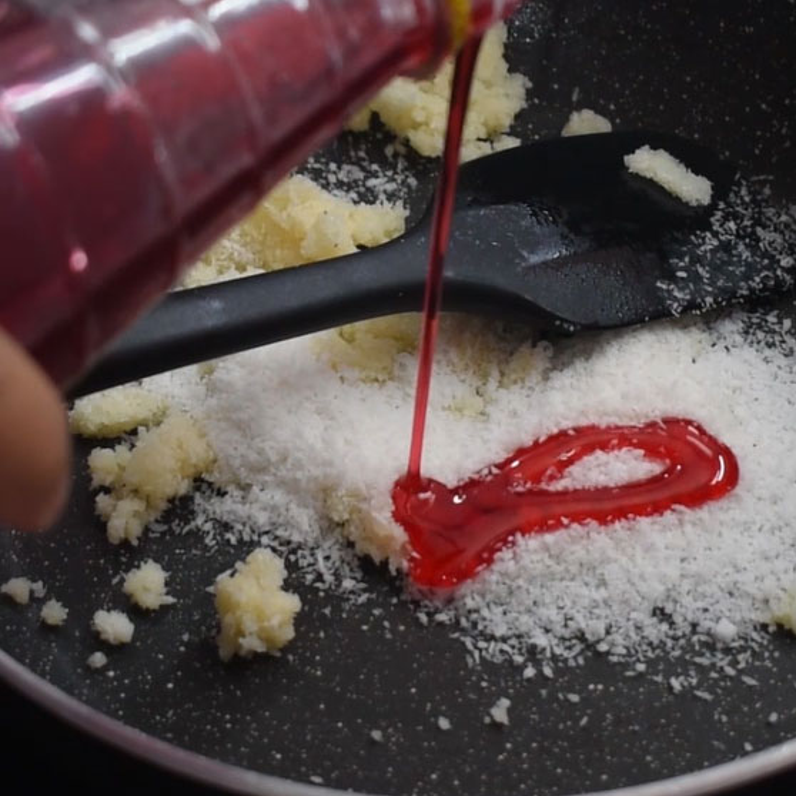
distance from camera to the black spatula located at (x=505, y=257)?
Answer: Approximately 45.7 cm
Tell me how far into the scene the pan rim located at (x=689, y=781) sits, measured from the camera.
Answer: Approximately 34.3 cm
